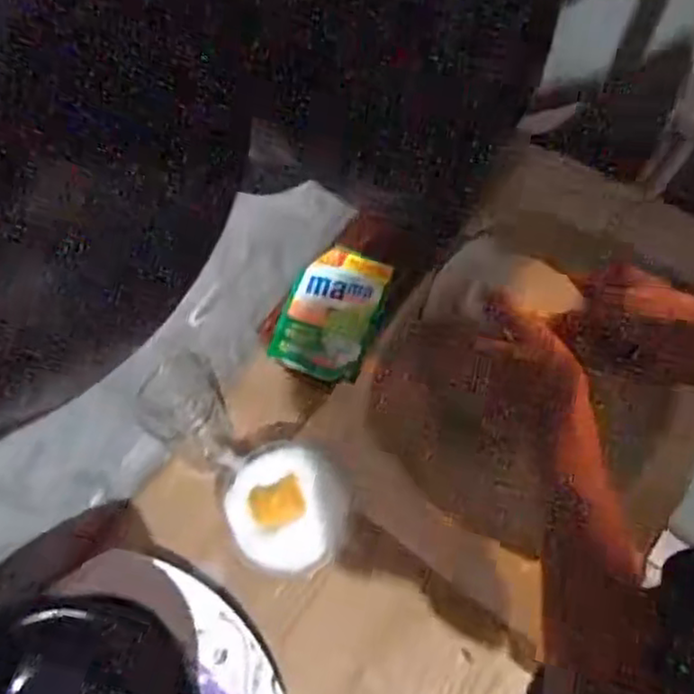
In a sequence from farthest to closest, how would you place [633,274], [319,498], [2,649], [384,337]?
[384,337]
[319,498]
[633,274]
[2,649]

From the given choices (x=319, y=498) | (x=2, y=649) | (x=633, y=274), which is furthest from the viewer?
(x=319, y=498)

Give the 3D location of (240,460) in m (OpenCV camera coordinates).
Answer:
(-0.100, 0.106, 0.670)

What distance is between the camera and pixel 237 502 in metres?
0.647

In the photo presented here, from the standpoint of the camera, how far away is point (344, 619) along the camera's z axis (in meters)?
0.671

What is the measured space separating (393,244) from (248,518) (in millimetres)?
292

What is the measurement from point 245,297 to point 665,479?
43.3 cm

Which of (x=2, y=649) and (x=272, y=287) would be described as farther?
(x=272, y=287)

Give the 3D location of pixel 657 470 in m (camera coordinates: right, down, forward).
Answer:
(0.297, 0.117, 0.689)

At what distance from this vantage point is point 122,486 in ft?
2.160

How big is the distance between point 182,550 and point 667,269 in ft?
2.078

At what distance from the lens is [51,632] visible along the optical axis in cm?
53.0

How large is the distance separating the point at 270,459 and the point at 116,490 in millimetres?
143

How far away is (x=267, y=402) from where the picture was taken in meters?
0.810

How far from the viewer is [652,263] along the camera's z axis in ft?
2.771

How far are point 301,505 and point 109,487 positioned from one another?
0.570 feet

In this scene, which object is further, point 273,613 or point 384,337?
point 384,337

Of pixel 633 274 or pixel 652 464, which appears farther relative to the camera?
pixel 652 464

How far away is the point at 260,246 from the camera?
65.3cm

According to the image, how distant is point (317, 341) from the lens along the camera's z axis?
2.397 ft

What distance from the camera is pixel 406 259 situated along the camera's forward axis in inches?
27.84

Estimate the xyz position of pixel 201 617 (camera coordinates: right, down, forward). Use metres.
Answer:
(-0.130, 0.240, 0.640)
